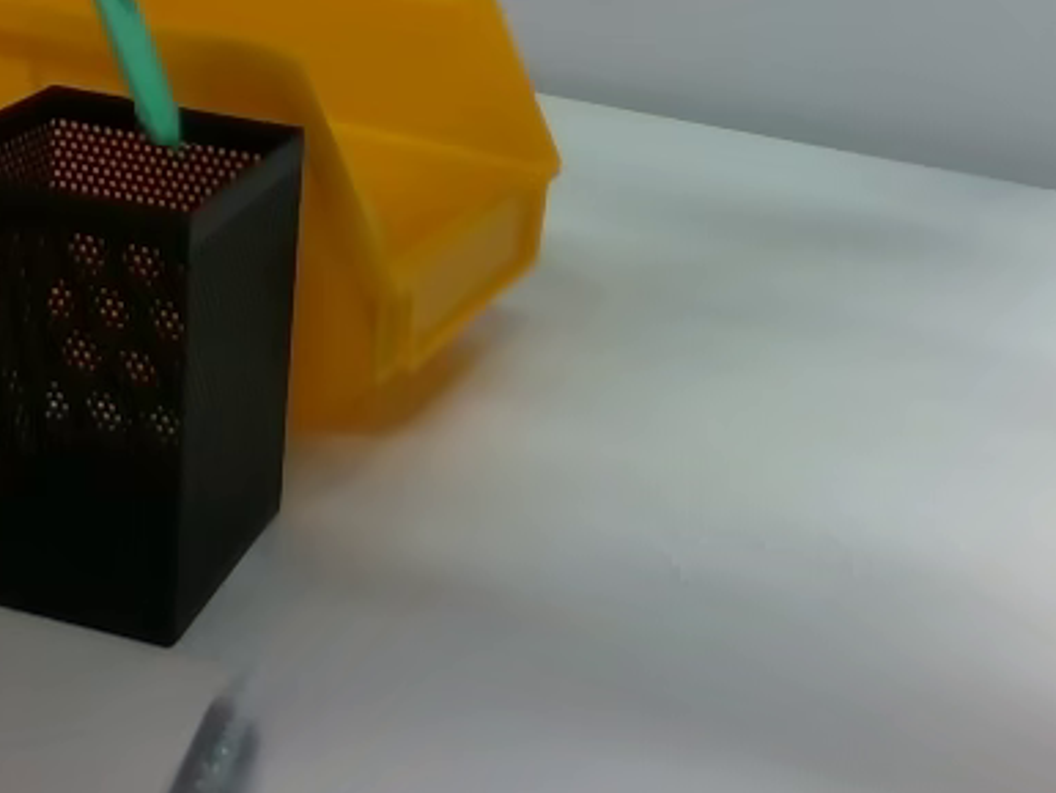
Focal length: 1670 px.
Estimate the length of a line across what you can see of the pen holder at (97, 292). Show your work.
True size ≈ 13.1 cm
Opposite edges: (71, 621), (105, 98)
Apparent size = sqrt((105 - 71)^2 + (621 - 98)^2) = 524 px
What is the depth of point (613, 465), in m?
0.500
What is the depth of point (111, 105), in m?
0.433
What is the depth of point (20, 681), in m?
0.378
